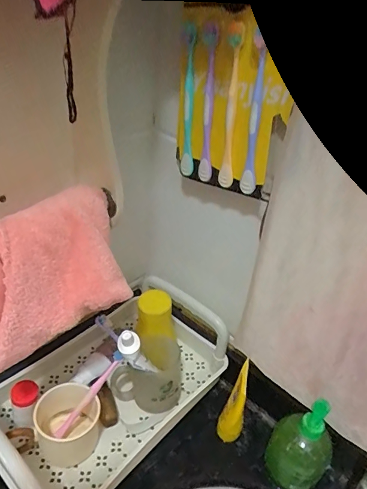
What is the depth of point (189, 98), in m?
0.487
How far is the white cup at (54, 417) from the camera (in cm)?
53.8
